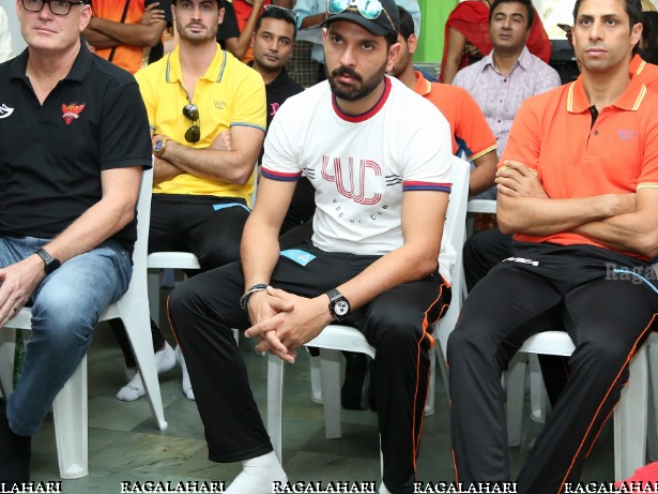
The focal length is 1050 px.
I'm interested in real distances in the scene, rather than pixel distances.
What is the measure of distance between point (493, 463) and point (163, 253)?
128 cm

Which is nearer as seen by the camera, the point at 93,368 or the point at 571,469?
the point at 571,469

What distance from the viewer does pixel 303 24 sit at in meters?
4.69

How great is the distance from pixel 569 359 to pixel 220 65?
159 cm

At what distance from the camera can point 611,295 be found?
2.27 meters

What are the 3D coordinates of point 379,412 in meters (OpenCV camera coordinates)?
(0.11, 0.36, 2.27)

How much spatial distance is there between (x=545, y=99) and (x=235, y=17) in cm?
217

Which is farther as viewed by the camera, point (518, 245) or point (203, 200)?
point (203, 200)

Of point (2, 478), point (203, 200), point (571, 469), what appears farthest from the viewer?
point (203, 200)

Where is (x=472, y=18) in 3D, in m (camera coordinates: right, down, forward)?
(0.65, -1.03, 4.75)

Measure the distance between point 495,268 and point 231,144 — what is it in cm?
105

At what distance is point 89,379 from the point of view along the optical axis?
335cm

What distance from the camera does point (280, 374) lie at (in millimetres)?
2532

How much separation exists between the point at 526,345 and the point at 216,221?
1.13m

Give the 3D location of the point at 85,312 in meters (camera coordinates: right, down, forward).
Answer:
(-0.58, 0.15, 2.48)

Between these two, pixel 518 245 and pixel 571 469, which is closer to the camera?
pixel 571 469

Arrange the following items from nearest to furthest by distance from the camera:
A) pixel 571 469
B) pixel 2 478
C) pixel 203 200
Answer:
pixel 571 469
pixel 2 478
pixel 203 200

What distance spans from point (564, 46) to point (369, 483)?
304 cm

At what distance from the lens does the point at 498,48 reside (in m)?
3.84

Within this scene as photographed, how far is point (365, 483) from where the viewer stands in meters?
2.54

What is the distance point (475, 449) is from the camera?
2.12 m

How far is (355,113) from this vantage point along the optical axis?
250cm

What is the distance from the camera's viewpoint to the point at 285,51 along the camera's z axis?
3.67 m
